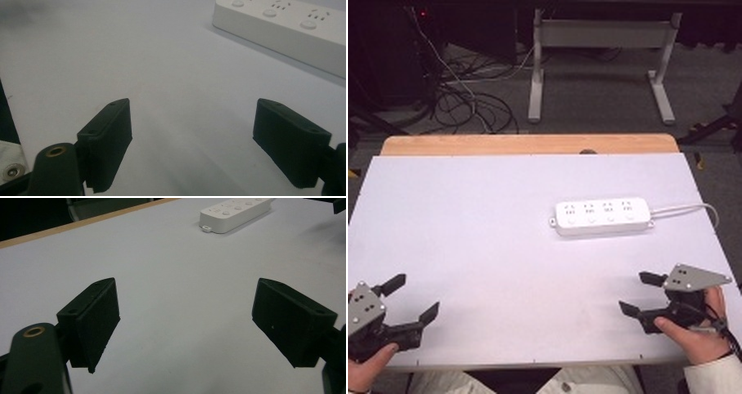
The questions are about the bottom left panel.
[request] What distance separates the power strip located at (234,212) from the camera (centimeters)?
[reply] 36.2 cm
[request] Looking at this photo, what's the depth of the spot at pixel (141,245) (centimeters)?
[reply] 34.4 cm
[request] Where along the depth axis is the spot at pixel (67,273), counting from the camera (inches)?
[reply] 11.3 in
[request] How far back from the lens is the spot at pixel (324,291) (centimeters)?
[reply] 23.2 cm
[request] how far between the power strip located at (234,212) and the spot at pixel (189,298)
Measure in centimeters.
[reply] 23.9 cm
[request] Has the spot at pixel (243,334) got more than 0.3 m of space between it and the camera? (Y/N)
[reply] N
